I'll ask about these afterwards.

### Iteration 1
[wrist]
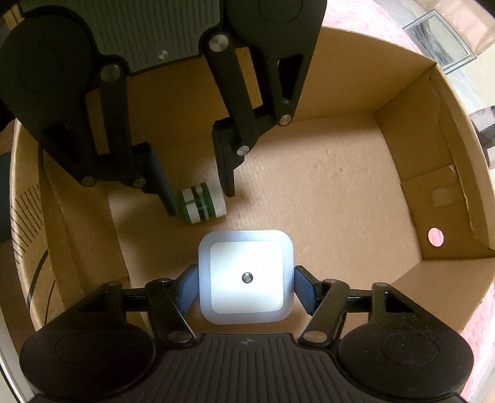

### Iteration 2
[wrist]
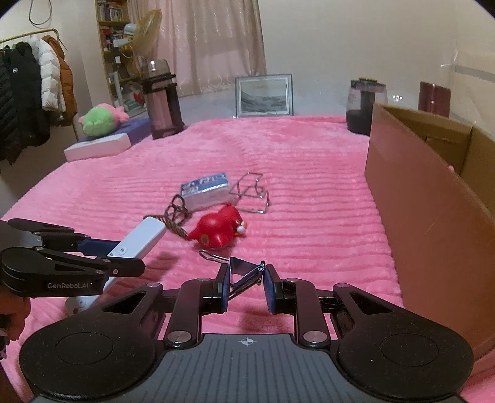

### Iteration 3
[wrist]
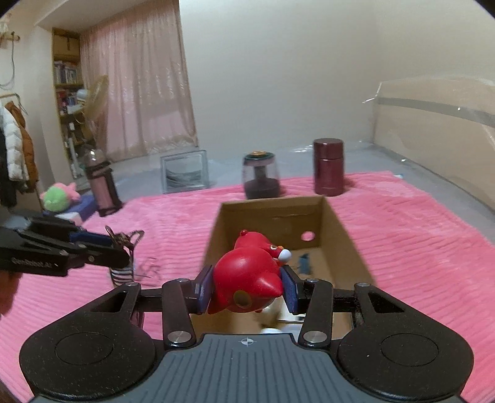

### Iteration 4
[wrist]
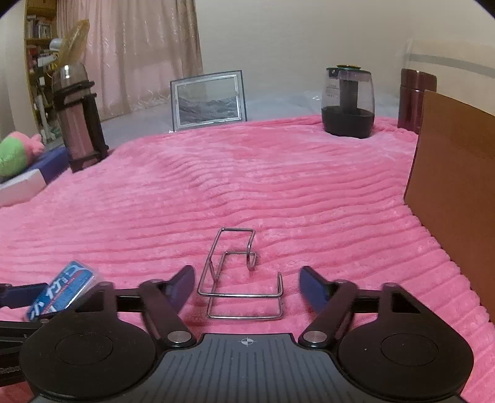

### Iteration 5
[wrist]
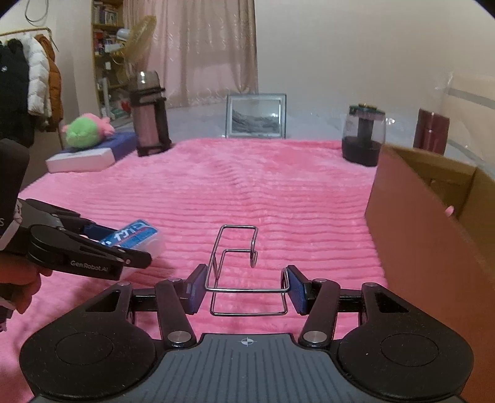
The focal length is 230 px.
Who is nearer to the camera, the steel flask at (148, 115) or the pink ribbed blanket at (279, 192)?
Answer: Going with the pink ribbed blanket.
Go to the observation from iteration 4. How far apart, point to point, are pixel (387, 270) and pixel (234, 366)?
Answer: It comes to 16.2 centimetres.
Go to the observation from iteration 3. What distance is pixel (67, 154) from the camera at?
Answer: Estimated at 171.3 centimetres.
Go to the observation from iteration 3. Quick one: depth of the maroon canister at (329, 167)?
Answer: Depth: 73.2 centimetres.
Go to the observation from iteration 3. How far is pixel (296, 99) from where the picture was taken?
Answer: It's 134.8 centimetres away.
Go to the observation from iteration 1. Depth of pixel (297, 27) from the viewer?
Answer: Maybe 6.9 centimetres.
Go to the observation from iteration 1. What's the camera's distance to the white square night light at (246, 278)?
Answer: Roughly 14.1 centimetres from the viewpoint.
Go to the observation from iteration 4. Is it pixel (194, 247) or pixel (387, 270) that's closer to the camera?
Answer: Looks like pixel (387, 270).
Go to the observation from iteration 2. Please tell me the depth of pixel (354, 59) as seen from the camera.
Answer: It's 102.5 centimetres away.
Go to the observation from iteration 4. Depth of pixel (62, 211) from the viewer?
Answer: Pixel (62, 211) sits about 31.1 centimetres away.
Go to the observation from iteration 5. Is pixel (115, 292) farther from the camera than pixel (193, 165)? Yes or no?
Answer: No.
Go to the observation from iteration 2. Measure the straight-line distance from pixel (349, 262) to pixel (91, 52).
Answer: It's about 231.3 centimetres.
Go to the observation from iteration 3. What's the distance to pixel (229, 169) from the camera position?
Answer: It's 120.2 centimetres away.
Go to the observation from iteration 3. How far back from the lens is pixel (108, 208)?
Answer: Pixel (108, 208) sits about 87.4 centimetres away.
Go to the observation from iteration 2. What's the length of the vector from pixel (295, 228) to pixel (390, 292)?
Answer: Around 14.3 centimetres.
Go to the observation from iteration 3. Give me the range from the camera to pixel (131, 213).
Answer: Its depth is about 83.7 centimetres.
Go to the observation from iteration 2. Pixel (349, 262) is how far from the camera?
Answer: I'd say 22.9 centimetres.
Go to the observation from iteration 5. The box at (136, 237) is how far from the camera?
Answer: It's about 23.8 centimetres away.
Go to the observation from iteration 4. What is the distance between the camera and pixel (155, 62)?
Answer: Its depth is about 151.3 centimetres.
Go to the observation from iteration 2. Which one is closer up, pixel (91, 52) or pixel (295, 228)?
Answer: I'd say pixel (295, 228).
